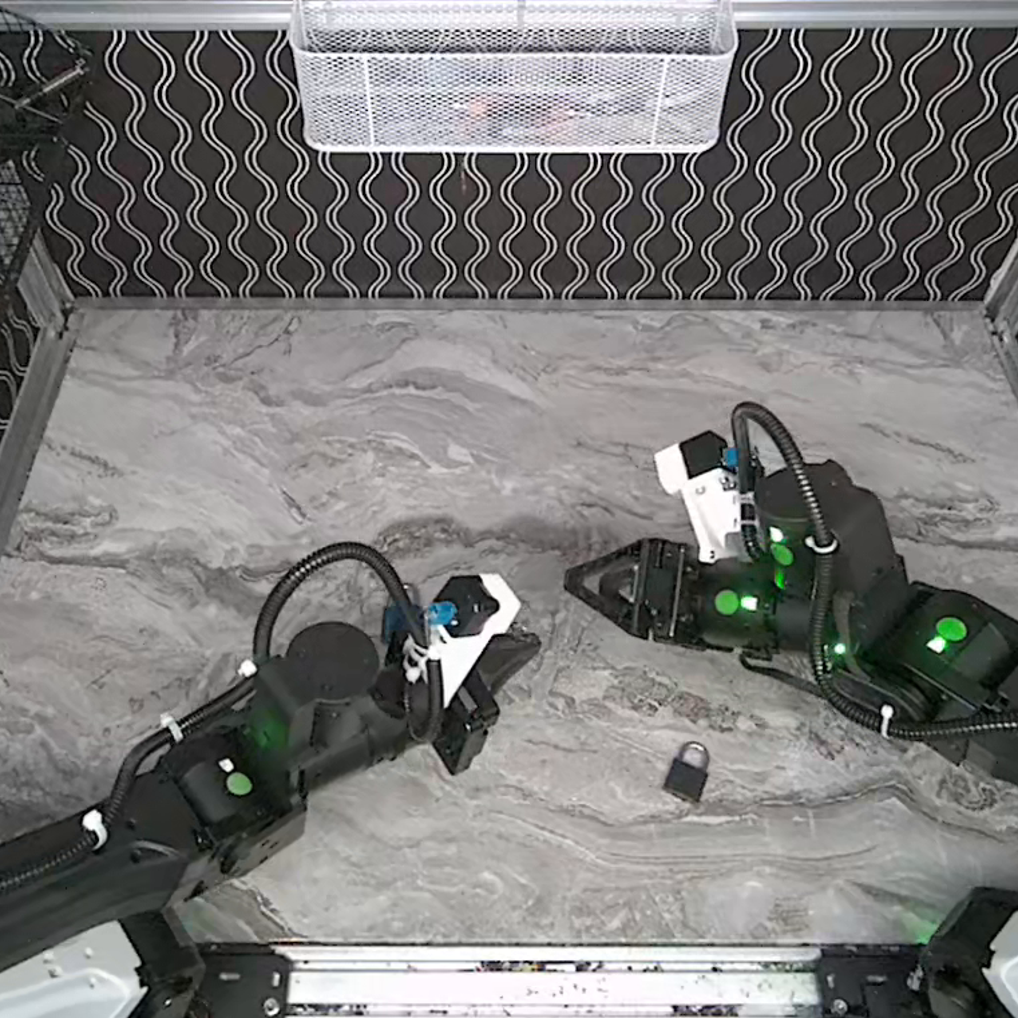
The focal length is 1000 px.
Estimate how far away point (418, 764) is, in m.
0.874
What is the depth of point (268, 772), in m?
0.606
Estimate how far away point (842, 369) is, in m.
1.167
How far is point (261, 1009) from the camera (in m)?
0.751
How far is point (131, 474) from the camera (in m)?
1.069
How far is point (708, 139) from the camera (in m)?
0.939
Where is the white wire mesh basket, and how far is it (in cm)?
(400, 62), 102.8 cm
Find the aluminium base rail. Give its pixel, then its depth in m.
(570, 1013), 0.769 m
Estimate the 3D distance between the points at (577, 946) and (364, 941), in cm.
16.9
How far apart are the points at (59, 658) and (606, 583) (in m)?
0.536
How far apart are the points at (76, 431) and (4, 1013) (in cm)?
66.6
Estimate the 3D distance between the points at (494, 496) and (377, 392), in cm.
19.7
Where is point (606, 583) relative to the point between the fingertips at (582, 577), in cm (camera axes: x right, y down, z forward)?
1.9, 0.7, 1.4
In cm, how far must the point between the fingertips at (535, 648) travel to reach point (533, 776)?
18.3
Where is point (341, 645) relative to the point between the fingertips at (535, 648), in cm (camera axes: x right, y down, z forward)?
-12.7, -3.6, -14.4
